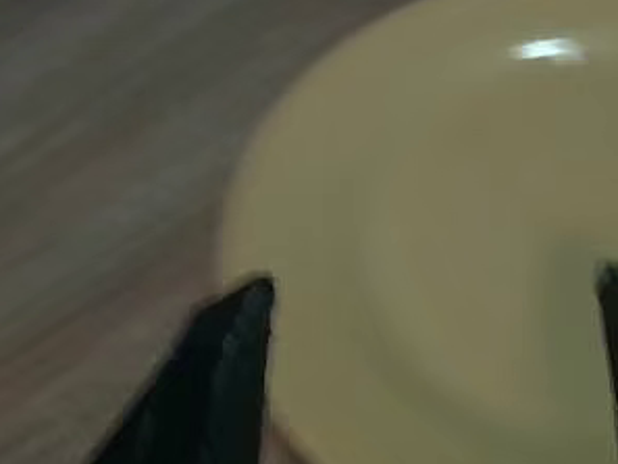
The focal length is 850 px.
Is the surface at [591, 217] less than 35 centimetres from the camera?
yes
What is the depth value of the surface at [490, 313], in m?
The depth is 0.214 metres.
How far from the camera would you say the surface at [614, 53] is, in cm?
The depth is 25.8 centimetres.
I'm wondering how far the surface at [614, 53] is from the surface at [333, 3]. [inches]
Just about 4.5 inches.
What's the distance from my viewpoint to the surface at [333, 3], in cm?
I'd say 32.5 centimetres.
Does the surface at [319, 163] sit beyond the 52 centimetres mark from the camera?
no
